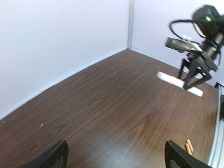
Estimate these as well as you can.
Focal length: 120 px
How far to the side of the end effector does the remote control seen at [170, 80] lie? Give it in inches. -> right 5.1 in
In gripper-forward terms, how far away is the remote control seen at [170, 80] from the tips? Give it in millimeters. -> 187 mm
